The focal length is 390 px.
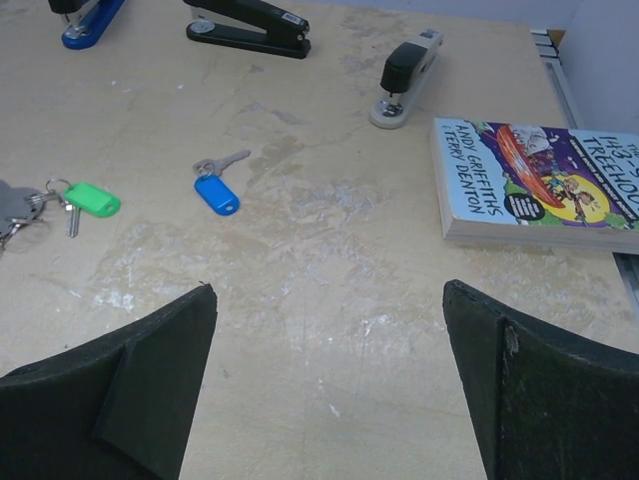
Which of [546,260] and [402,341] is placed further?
[546,260]

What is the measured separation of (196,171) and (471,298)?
0.29 m

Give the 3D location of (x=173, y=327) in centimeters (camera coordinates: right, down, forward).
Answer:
(-4.6, 2.5, 11.7)

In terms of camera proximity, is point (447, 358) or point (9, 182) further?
point (9, 182)

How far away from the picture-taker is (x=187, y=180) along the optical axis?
340 millimetres

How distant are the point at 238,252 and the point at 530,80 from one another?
1.305 ft

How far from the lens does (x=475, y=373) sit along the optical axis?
0.11 meters

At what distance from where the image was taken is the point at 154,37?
470 mm

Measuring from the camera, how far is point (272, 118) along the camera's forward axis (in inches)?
15.45

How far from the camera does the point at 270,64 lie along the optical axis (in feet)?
1.47

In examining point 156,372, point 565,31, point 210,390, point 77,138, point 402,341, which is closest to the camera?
point 156,372

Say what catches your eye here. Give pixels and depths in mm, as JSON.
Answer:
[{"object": "book", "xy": [539, 184], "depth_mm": 325}]

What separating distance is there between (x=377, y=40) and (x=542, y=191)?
0.964 feet

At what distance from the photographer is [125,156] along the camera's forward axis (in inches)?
13.92

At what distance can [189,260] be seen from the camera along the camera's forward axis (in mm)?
295

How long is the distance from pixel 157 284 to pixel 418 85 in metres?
0.32

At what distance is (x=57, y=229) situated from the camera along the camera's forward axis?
305mm

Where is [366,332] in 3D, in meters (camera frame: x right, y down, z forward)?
(0.028, 0.060, 0.268)
